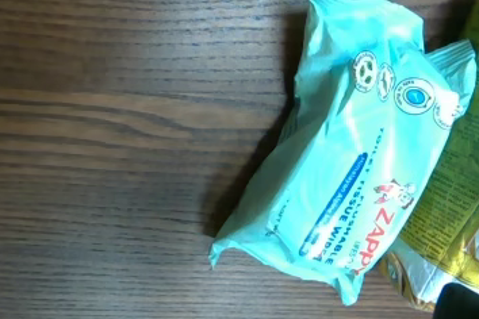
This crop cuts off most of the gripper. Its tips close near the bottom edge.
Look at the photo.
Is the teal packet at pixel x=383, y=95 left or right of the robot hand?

Right.

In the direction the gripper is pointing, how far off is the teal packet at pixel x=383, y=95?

About 0.082 m.

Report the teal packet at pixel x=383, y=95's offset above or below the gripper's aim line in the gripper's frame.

0.021 m up.

